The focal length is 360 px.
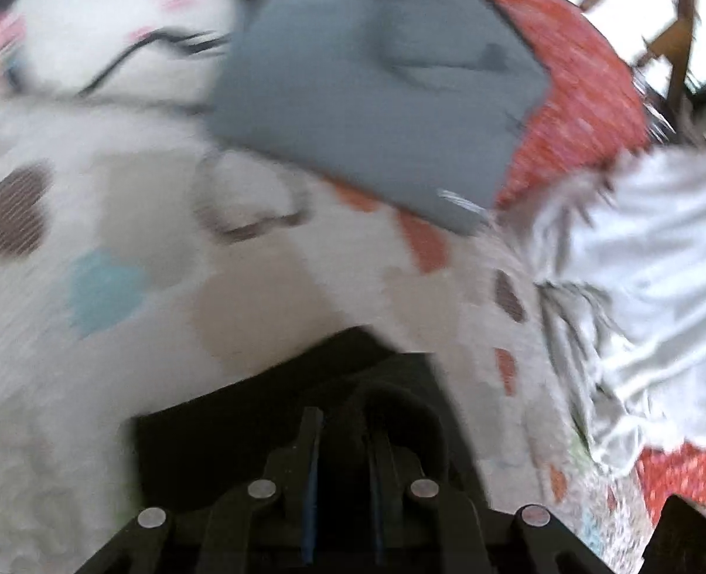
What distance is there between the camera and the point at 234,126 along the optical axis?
28.7 centimetres

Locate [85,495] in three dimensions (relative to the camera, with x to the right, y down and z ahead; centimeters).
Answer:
(-13.5, 10.0, 12.0)

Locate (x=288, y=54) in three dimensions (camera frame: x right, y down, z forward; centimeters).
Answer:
(-5.4, -20.7, 26.6)

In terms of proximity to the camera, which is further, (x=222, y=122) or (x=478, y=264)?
(x=478, y=264)

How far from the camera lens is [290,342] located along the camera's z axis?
0.793ft

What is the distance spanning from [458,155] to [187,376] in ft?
1.232

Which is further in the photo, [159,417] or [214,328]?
[214,328]

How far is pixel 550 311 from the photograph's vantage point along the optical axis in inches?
21.07

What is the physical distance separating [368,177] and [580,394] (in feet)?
1.410

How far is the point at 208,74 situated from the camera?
0.258 meters

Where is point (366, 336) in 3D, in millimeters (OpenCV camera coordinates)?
(10, 36, 258)

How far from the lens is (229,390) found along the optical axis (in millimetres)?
181

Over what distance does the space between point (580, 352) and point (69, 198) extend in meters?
0.644

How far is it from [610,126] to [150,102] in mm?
665

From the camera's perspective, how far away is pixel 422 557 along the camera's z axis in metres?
0.060

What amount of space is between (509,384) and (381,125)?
32.3 centimetres

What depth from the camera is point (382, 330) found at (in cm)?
29.7

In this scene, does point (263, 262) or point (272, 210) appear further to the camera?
point (272, 210)

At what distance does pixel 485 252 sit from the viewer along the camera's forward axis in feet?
1.643

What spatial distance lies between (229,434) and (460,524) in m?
0.133

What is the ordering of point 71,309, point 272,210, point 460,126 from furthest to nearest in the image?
point 460,126 → point 272,210 → point 71,309

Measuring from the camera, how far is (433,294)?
1.213 feet

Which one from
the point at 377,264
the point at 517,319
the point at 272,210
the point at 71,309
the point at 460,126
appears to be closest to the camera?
the point at 71,309
